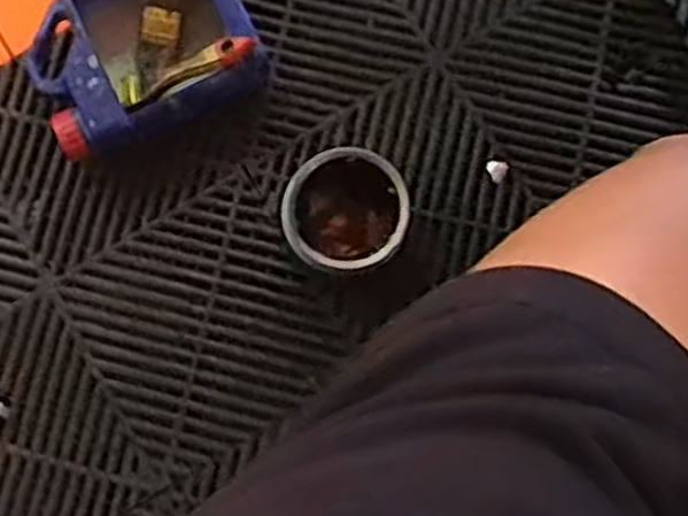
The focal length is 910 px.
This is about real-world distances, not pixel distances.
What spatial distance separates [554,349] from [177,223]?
24.57 inches

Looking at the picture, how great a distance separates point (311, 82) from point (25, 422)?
0.394 metres

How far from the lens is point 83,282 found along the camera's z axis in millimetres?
796

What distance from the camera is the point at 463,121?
0.837m

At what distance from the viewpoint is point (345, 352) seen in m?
0.810

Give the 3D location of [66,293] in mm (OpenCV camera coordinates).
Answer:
(-247, 32, 793)

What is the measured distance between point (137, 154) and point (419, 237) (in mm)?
262

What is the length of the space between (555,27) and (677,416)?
697 mm

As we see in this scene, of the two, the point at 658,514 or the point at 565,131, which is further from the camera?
the point at 565,131

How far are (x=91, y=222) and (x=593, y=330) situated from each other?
0.643m

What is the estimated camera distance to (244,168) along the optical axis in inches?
31.98

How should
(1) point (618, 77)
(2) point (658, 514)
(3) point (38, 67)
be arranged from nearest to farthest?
(2) point (658, 514)
(3) point (38, 67)
(1) point (618, 77)

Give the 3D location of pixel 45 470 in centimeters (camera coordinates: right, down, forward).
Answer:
(-25.7, 18.3, 77.3)

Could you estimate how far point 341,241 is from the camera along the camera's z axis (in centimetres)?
80.1

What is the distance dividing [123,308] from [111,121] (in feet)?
0.550

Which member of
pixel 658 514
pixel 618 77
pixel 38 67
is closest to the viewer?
pixel 658 514

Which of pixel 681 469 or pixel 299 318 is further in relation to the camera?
pixel 299 318

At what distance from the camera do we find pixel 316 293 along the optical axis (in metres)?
0.805

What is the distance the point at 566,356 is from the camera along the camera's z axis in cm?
21.7

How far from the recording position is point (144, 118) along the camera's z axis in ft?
2.557

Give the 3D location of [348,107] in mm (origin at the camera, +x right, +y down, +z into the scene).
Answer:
(4, -137, 826)

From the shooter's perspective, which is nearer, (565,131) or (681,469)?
(681,469)

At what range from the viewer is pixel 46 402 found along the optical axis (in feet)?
2.545
